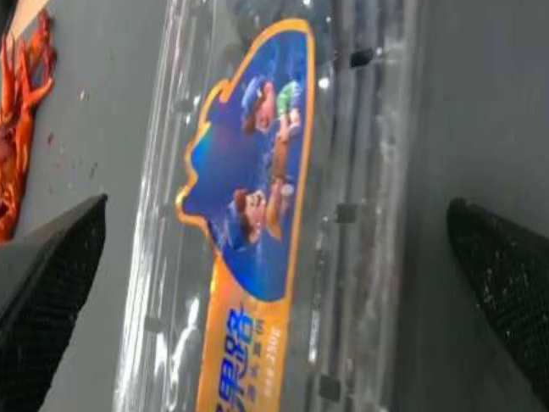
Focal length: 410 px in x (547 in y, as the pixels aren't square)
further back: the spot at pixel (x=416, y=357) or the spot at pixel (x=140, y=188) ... the spot at pixel (x=140, y=188)
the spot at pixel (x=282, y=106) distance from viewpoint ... 13.0 cm
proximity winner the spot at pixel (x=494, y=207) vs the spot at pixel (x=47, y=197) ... the spot at pixel (x=494, y=207)
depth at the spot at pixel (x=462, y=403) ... 11.5 cm
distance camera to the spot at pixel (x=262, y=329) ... 12.7 cm
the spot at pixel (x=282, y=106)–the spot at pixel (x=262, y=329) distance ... 5.2 cm
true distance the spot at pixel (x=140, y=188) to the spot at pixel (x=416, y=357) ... 16.9 cm
